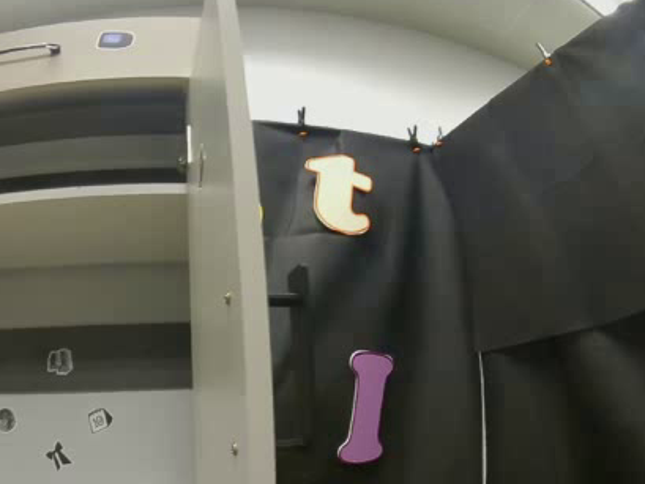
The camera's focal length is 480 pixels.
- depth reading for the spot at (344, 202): 117.9 centimetres
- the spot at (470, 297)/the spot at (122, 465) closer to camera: the spot at (122, 465)
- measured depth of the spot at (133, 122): 62.0 centimetres
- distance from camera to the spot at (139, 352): 73.8 centimetres
